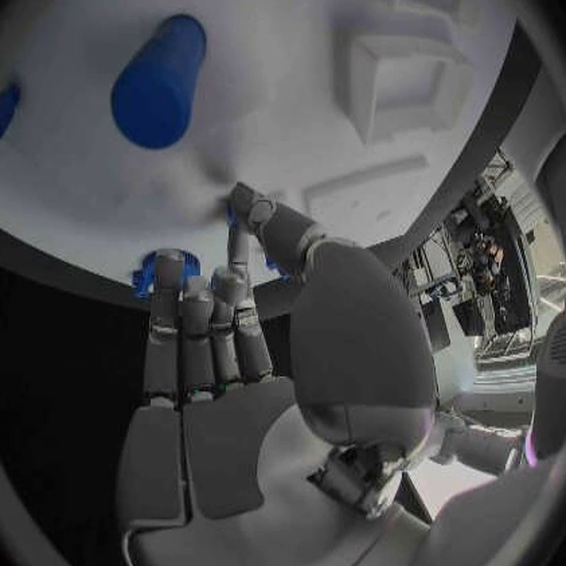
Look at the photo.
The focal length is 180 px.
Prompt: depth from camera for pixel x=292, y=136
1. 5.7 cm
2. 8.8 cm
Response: 2.

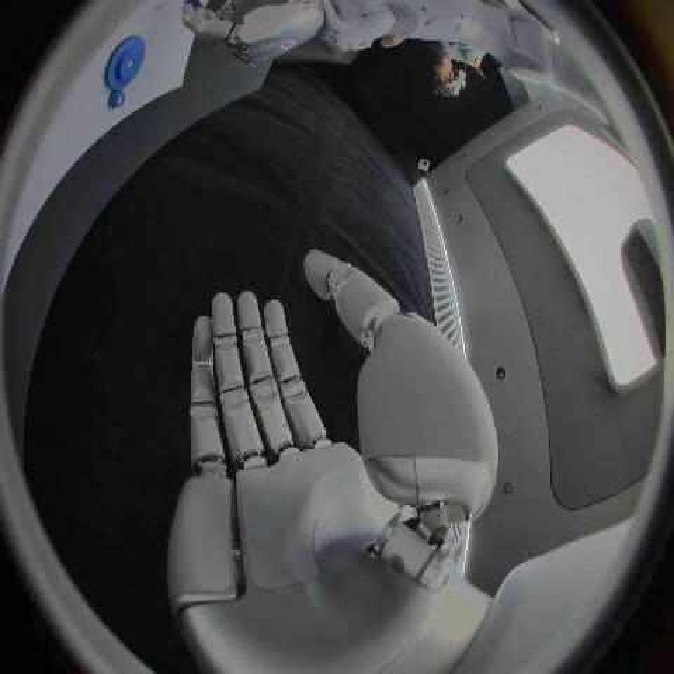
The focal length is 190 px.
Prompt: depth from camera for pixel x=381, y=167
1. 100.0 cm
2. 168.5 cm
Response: 2.

